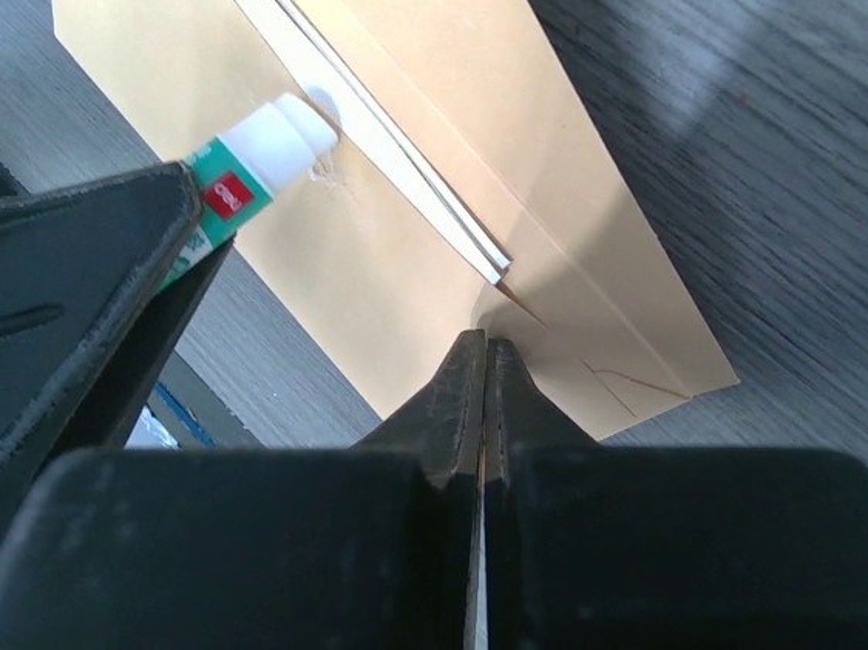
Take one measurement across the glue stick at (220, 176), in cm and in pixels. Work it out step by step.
Actual span ~ 1.8 cm
Edges: (198, 150), (253, 215)
Apparent span = sqrt((253 - 198)**2 + (215 - 150)**2) = 85 px
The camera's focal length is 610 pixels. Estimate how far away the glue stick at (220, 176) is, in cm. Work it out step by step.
Depth = focal length * actual span / apparent span = 610 * 1.8 / 85 = 12.9 cm
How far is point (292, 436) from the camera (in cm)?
26.9
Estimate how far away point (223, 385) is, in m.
0.292
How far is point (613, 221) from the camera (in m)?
0.111
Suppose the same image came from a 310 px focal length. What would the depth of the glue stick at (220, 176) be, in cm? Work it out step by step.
Depth = focal length * actual span / apparent span = 310 * 1.8 / 85 = 6.6 cm
